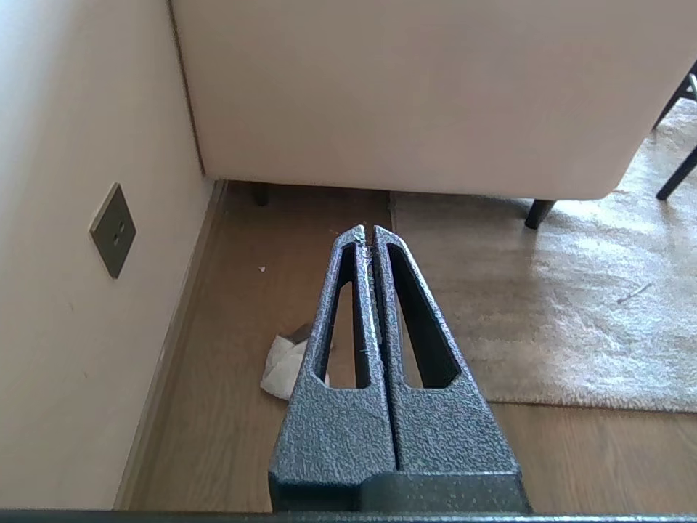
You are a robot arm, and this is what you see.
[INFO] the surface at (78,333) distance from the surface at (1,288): 13.7 cm
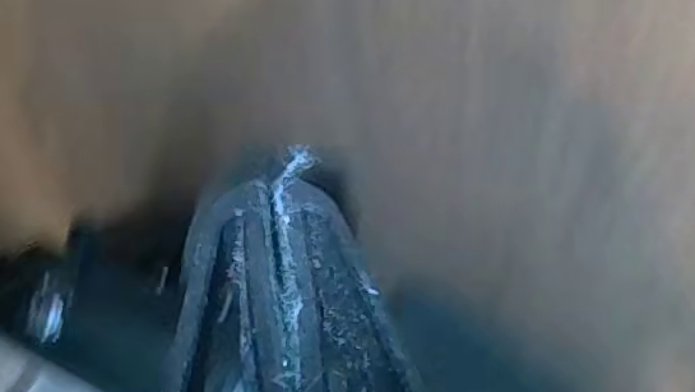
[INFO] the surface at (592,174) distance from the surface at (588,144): 1.9 cm
